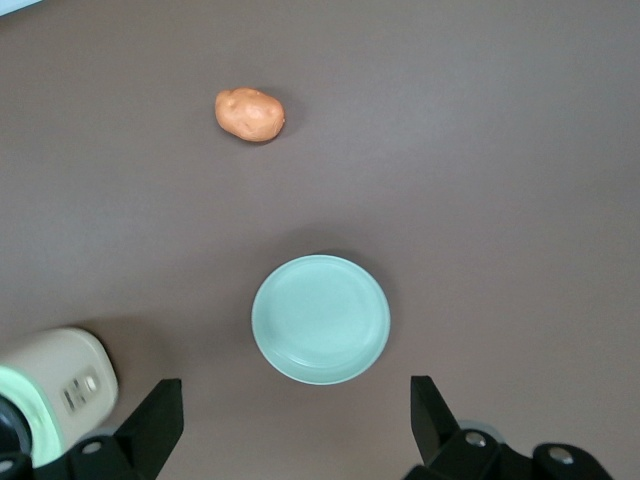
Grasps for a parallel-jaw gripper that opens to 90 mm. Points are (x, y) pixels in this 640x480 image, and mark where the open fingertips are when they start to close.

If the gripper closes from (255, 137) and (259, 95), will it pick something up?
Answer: No

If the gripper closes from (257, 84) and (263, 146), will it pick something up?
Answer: Yes

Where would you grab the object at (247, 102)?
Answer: [[251, 82], [251, 148]]

